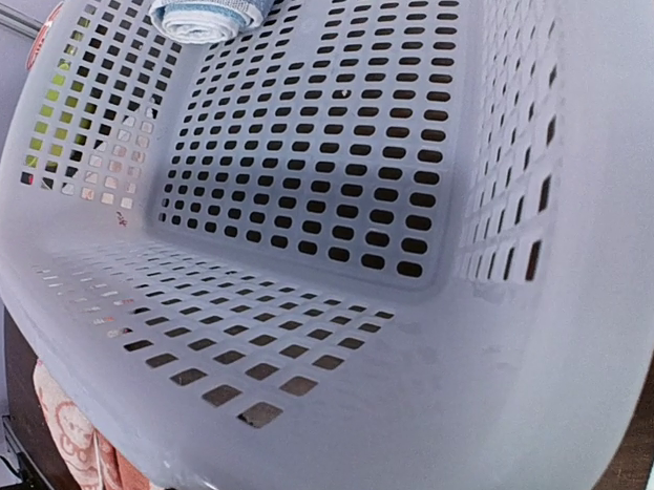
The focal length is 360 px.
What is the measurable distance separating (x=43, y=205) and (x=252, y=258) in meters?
0.132

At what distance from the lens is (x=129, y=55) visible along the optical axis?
0.179 m

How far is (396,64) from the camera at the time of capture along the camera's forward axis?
151 mm

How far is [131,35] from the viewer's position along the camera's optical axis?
0.577ft

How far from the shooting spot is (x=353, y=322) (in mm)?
125

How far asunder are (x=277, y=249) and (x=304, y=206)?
0.96 inches

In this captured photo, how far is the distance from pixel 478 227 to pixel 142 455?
0.119 metres

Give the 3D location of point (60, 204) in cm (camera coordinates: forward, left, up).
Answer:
(16.9, 15.8, 2.4)

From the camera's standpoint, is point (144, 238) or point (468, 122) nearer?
point (468, 122)

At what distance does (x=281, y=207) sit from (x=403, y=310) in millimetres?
76

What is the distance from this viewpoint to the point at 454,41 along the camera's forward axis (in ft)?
0.461

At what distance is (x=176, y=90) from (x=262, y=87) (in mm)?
70

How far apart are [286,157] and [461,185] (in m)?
0.084

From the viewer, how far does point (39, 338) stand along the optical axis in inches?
3.32

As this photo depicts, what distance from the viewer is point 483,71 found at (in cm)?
13.0

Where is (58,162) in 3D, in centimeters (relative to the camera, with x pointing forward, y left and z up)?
(16.3, 15.7, 4.8)

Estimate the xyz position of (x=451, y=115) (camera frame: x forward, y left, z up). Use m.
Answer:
(0.139, -0.053, 0.055)

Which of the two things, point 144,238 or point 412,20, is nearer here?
point 412,20

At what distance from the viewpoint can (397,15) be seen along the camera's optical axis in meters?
0.153

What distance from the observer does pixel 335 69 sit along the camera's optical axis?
164 millimetres

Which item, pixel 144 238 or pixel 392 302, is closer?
pixel 392 302

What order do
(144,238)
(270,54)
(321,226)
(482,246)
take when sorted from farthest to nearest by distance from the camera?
(144,238) > (270,54) > (321,226) > (482,246)

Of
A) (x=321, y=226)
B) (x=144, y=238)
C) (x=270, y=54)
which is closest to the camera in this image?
(x=321, y=226)
